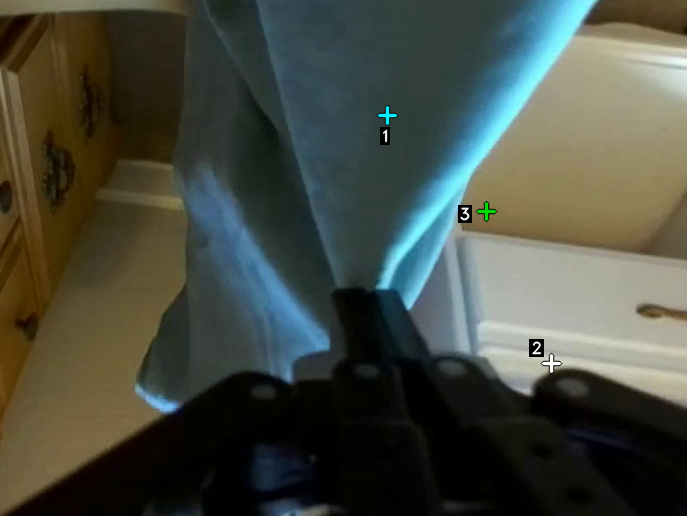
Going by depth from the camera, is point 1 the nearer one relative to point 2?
Yes.
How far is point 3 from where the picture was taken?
Its depth is about 111.7 cm.
